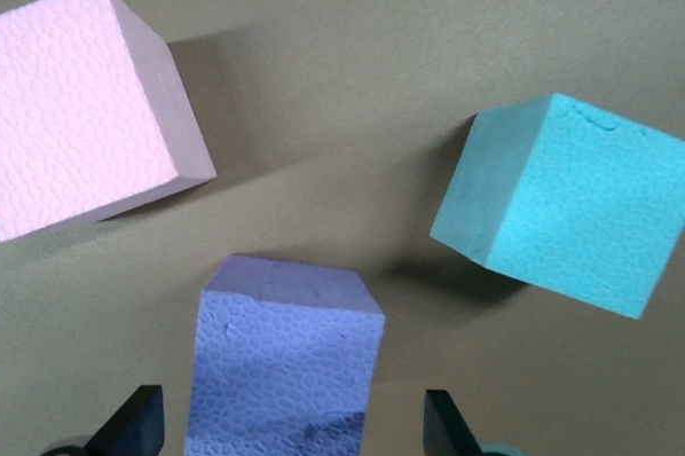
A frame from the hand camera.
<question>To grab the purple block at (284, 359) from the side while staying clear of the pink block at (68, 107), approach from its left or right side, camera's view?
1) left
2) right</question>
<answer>2)</answer>
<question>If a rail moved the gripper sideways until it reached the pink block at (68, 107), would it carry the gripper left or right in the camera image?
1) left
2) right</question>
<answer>1)</answer>
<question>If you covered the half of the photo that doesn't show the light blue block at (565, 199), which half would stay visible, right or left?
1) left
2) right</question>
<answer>2)</answer>
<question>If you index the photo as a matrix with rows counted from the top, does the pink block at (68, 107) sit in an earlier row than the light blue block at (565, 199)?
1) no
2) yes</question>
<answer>2)</answer>
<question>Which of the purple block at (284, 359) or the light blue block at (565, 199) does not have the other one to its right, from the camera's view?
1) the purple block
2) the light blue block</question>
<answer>2)</answer>
